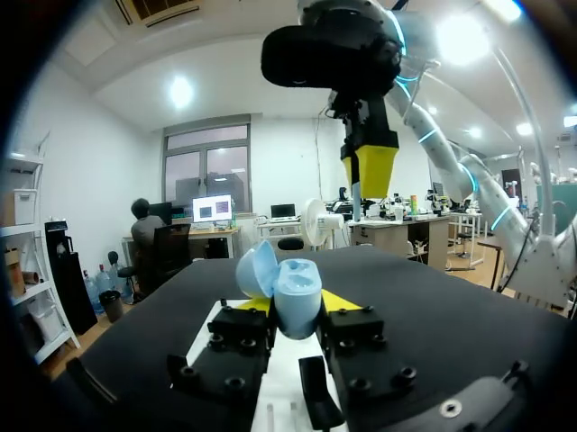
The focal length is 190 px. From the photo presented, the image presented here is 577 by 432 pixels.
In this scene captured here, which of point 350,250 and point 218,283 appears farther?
point 350,250

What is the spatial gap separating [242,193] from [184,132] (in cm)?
155.1

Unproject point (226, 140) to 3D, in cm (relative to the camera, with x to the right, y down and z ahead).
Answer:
(-113.6, -128.2, 273.7)

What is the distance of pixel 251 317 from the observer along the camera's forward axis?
82mm

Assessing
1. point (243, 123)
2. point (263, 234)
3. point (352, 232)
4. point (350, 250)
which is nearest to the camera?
point (350, 250)

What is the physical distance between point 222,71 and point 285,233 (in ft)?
7.02

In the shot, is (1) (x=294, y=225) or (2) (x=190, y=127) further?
(2) (x=190, y=127)

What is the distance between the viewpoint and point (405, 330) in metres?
0.19

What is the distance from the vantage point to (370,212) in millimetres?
2260

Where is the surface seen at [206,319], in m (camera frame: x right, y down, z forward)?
(-0.146, 0.159, 0.249)

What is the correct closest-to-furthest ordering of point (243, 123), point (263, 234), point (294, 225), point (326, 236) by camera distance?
point (326, 236), point (294, 225), point (263, 234), point (243, 123)

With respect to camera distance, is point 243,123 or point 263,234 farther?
point 243,123

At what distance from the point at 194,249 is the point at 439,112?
4285mm

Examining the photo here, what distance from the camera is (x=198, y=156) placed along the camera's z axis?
270.6 centimetres

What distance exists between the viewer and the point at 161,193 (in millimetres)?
2596

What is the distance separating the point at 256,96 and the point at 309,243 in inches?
83.10

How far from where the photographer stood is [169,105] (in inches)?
70.65

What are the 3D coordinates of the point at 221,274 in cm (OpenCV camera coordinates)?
(-20.9, 15.0, 48.2)

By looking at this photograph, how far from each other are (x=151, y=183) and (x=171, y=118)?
3.677 ft

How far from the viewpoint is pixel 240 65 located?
1.42 meters

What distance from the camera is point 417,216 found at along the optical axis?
152.9 cm

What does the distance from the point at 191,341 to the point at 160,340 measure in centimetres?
5.0

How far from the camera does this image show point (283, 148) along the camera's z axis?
9.100 feet
